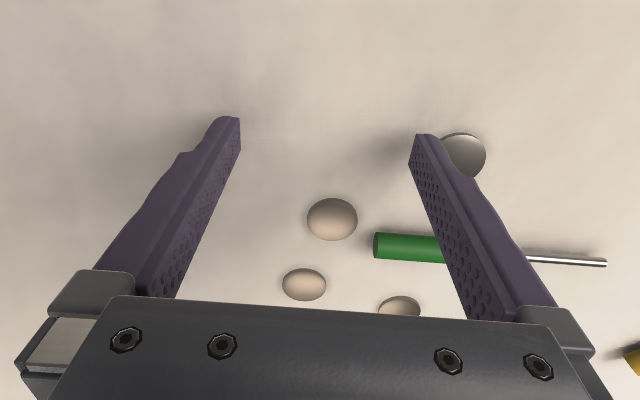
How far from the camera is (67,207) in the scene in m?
0.21

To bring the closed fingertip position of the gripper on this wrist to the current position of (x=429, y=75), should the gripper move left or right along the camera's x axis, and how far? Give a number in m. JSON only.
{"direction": "right", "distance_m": 0.047}

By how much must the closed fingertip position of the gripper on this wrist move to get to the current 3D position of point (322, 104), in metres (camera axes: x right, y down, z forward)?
(-0.002, -0.018, 0.002)

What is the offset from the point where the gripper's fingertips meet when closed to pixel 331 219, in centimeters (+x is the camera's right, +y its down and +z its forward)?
(0.4, 3.9, 3.8)

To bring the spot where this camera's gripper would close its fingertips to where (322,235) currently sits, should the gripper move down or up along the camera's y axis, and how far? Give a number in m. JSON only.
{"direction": "down", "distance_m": 0.049}

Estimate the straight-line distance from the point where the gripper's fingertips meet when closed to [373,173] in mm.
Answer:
37

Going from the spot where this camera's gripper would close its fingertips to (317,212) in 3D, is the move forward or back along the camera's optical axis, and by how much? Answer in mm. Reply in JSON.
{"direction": "forward", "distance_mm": 35}

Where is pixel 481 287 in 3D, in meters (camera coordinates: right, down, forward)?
(0.042, 0.023, 0.092)

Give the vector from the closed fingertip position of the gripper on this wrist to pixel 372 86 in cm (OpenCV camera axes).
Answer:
(2.1, -2.5, -0.3)

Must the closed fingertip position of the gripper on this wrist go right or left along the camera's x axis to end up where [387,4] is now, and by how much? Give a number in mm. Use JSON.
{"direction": "right", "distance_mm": 25}

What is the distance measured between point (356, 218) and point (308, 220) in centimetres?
2.8

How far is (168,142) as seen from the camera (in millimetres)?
181

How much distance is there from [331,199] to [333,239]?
2.8cm

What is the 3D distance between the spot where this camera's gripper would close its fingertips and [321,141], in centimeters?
1.4

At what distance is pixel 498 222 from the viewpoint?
0.11m

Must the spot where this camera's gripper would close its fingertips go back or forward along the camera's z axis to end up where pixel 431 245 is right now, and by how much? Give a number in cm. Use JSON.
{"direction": "forward", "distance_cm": 3.6}

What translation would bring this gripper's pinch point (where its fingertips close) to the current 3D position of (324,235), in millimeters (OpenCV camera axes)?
(0, 49, 45)

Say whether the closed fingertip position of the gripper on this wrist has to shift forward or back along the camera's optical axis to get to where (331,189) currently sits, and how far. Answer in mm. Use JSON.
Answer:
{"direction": "forward", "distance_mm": 30}

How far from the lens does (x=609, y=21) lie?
5.74 inches

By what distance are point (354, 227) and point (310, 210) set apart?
2.8 centimetres
